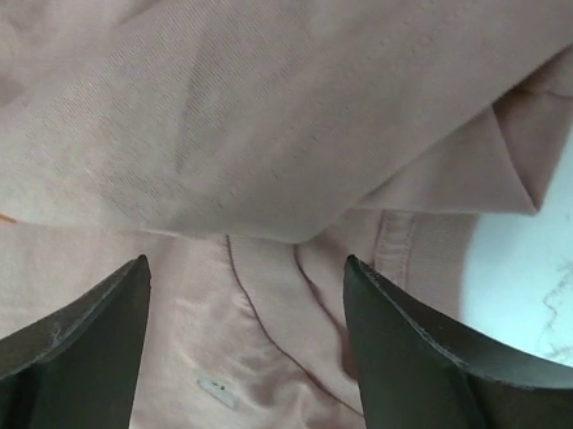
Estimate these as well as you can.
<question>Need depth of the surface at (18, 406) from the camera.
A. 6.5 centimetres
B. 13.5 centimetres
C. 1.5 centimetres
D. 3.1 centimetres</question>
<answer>A. 6.5 centimetres</answer>
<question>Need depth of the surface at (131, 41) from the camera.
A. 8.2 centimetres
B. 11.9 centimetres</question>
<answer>B. 11.9 centimetres</answer>
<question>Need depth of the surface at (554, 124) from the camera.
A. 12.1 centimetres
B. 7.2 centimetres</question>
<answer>A. 12.1 centimetres</answer>
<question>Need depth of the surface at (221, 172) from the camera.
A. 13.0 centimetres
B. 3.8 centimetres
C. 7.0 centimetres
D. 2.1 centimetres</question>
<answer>A. 13.0 centimetres</answer>
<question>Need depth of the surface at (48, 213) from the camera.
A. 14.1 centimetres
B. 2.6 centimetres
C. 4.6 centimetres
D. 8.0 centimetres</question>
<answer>A. 14.1 centimetres</answer>
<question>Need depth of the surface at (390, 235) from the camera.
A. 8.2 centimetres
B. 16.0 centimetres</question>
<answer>B. 16.0 centimetres</answer>
